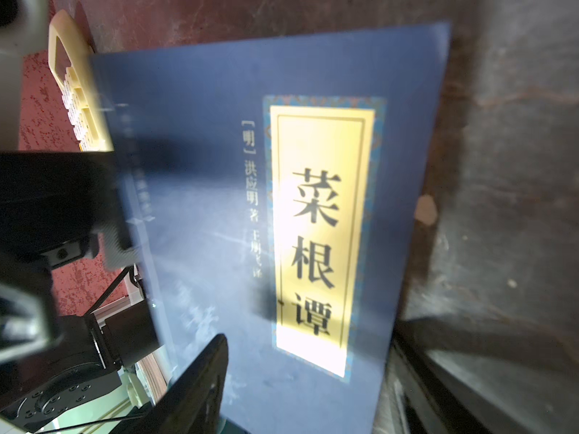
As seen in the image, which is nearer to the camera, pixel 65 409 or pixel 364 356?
pixel 364 356

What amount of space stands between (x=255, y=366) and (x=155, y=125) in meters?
0.117

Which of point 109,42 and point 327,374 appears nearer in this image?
point 327,374

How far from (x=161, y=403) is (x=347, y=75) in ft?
0.299

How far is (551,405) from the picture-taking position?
0.207 feet

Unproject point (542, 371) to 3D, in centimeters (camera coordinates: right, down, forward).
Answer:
(6.8, 3.9, 6.2)

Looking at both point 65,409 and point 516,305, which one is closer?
point 516,305

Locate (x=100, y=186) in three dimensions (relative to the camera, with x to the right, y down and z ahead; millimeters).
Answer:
(-109, -17, 148)

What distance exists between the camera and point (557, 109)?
4.7 cm

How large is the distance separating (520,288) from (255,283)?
8.8 cm

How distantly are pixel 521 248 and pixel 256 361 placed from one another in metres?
0.119

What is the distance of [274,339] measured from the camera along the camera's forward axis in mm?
112

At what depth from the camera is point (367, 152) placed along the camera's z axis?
63 millimetres

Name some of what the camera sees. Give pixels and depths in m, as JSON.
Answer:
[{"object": "yellow label", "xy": [321, 233], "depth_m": 0.079}]

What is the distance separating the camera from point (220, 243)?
0.357 feet

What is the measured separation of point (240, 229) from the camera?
3.87 inches

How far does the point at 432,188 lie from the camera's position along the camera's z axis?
69mm

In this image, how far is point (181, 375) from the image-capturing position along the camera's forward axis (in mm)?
74
